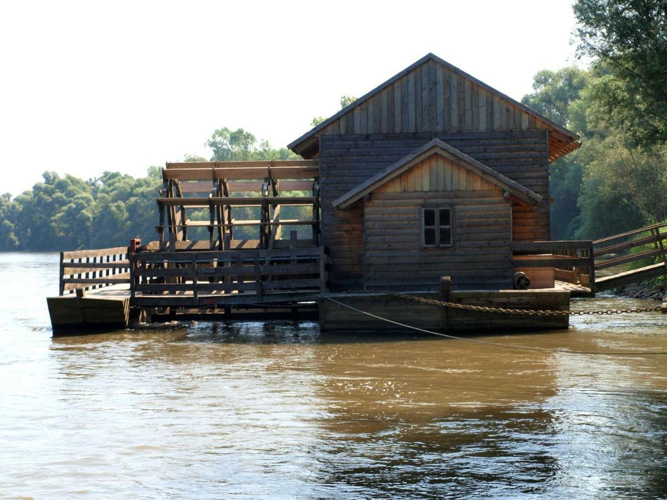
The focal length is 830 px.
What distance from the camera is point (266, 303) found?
21.1 meters

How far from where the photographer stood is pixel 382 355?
650 inches

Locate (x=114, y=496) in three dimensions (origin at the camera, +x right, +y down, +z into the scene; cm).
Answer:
(-223, 251, 844)

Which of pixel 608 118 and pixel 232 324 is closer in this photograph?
pixel 232 324

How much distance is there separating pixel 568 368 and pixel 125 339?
10.4 metres

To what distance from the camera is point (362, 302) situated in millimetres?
19031

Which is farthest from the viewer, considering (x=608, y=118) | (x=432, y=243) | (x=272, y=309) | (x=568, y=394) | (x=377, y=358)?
(x=608, y=118)

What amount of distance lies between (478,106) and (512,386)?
10411mm

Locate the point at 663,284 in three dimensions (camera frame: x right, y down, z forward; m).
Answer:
(10.92, 1.15, 27.44)

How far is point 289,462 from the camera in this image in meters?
9.40

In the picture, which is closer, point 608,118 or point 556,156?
point 556,156

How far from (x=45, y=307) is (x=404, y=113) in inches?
634

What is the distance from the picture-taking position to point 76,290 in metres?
20.9

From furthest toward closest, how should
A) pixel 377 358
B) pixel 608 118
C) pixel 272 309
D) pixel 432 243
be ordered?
1. pixel 608 118
2. pixel 272 309
3. pixel 432 243
4. pixel 377 358

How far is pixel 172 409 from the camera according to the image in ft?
39.7

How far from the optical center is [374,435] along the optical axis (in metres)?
10.4

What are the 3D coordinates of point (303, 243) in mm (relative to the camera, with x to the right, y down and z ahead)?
(-911, -196, 25406)

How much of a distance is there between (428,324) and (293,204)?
829 cm

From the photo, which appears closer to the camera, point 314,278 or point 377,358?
point 377,358

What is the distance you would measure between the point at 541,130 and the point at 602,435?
12805 mm

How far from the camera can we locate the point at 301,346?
18047mm

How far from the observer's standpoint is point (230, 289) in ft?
68.5

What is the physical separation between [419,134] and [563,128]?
379cm
